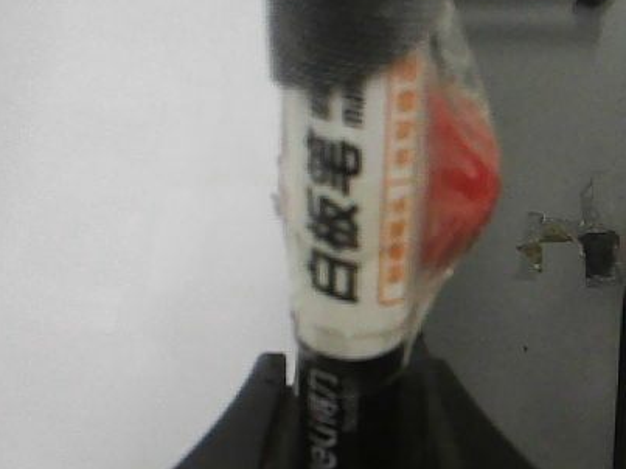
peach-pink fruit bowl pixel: Not in the image.
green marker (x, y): Not in this picture.
